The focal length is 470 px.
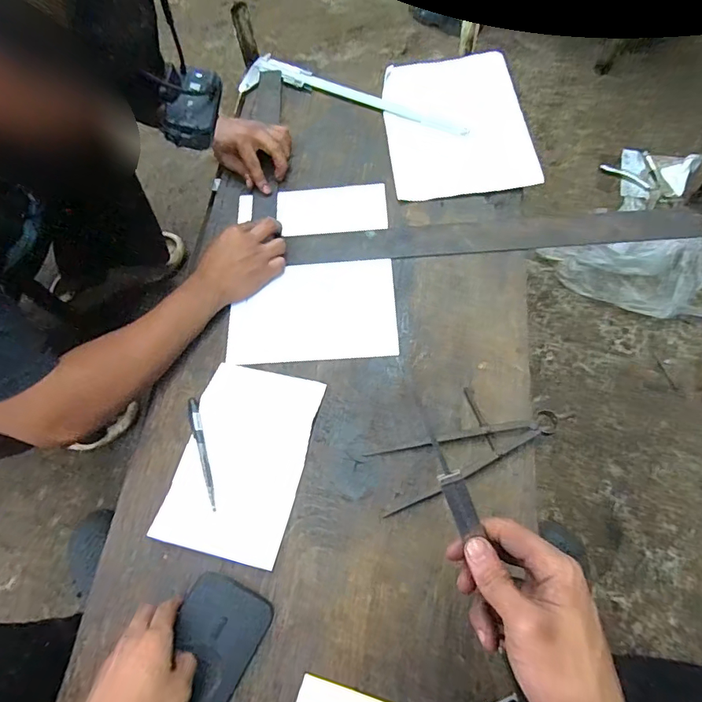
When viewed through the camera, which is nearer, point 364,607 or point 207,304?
point 364,607

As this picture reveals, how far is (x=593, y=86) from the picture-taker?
4.117ft

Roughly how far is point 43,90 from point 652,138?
1.230 metres

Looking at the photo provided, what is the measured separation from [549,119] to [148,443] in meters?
1.248

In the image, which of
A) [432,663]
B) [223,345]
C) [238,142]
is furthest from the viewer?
[238,142]

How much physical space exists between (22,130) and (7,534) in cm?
64.2

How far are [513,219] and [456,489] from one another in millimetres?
475

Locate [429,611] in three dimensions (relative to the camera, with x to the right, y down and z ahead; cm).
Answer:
(7.6, 25.4, 46.1)

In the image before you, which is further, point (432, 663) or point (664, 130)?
point (664, 130)

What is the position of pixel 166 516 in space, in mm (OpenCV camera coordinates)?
(-200, 179, 512)

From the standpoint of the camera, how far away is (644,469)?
790 millimetres

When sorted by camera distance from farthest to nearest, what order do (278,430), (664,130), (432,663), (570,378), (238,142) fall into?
1. (664,130)
2. (570,378)
3. (238,142)
4. (278,430)
5. (432,663)

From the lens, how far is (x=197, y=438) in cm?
55.0

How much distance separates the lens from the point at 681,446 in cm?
80.2

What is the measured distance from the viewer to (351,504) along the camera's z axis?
510mm

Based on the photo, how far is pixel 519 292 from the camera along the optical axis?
2.007ft

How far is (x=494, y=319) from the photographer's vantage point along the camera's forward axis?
1.978ft

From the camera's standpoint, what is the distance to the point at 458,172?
69.7 cm

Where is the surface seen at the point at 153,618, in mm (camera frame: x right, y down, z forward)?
(-173, 234, 415)

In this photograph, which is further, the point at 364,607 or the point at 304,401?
the point at 304,401

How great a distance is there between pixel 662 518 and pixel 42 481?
1.045m

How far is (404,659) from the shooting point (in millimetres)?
447

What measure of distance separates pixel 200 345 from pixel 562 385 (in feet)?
2.097
